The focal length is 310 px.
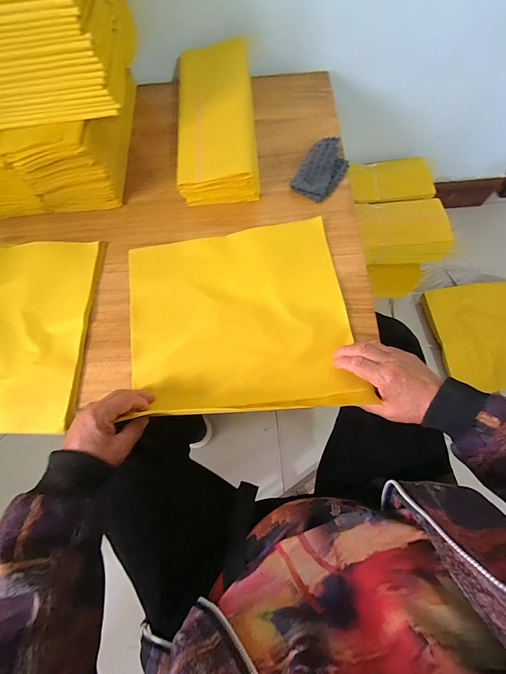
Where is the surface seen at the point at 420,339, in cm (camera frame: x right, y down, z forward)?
(49.8, 0.6, 90.9)

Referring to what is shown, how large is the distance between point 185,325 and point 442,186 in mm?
958

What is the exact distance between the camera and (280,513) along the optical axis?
1.143 feet

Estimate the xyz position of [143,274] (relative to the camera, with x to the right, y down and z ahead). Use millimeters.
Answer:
(-169, -96, 480)

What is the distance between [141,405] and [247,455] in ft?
1.679

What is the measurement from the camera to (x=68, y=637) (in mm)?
256

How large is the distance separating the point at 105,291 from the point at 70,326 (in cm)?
7.3

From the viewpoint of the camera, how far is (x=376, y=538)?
26.9 centimetres

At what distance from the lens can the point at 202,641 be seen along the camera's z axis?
0.215 meters

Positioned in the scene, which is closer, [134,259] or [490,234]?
[134,259]

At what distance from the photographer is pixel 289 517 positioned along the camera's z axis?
1.096 ft

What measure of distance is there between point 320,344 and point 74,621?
1.224 feet

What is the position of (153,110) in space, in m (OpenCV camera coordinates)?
(-0.197, -0.450, 0.616)

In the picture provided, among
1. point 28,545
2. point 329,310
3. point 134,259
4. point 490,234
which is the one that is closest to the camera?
point 28,545

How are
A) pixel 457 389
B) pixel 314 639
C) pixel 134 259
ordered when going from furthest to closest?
pixel 134 259, pixel 457 389, pixel 314 639

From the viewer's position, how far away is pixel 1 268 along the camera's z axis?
506 millimetres

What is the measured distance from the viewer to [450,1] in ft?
2.660

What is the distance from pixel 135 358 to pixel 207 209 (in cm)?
28.3

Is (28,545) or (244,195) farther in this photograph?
(244,195)

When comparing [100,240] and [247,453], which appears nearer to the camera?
[100,240]

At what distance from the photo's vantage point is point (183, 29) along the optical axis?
818mm

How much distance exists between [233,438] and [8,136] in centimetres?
73.5

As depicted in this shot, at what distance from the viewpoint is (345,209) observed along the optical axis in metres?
0.516
